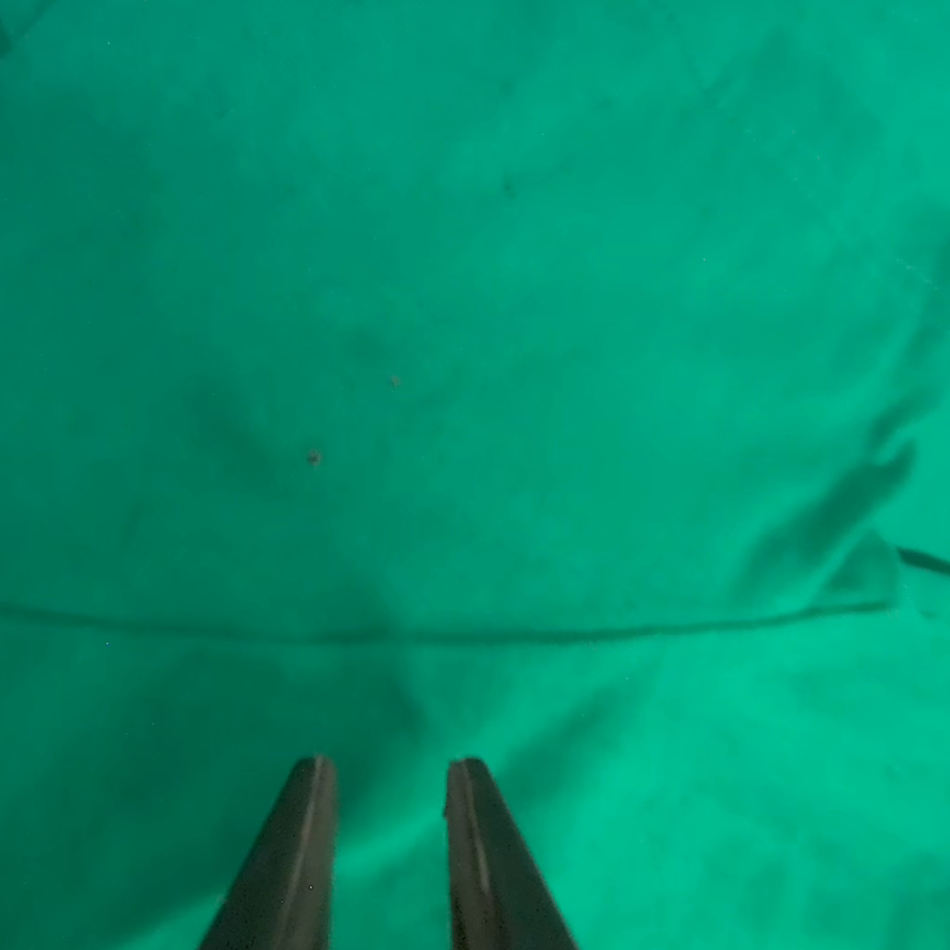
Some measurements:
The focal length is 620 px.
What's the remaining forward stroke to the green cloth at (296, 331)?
4.1 centimeters.
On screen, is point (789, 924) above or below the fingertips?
Below.
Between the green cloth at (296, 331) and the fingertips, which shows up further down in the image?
The fingertips.
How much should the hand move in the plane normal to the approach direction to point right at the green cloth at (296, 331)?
Left by 1.8 centimeters, then up by 5.6 centimeters.
